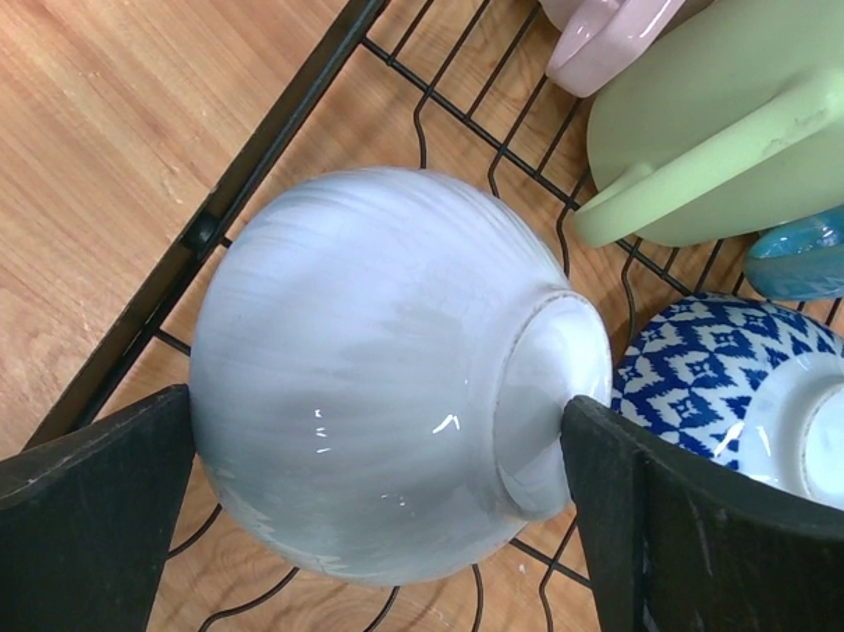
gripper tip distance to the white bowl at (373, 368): 3.0 centimeters
